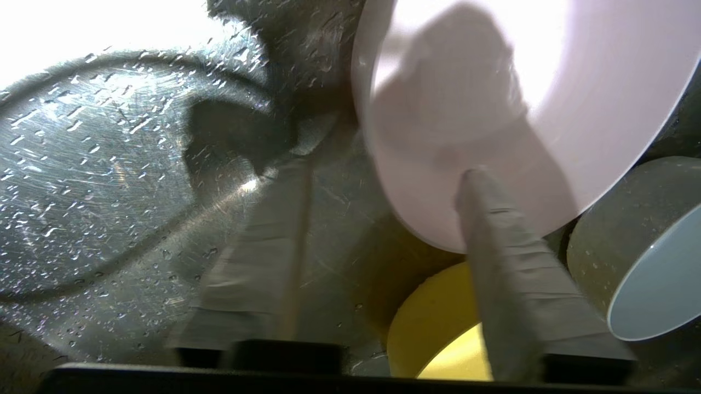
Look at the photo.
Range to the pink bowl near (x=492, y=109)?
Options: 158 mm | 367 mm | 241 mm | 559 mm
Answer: 158 mm
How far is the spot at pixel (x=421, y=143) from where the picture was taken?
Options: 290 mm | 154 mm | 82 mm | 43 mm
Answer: 154 mm
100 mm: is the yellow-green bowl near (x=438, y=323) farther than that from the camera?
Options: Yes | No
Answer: Yes
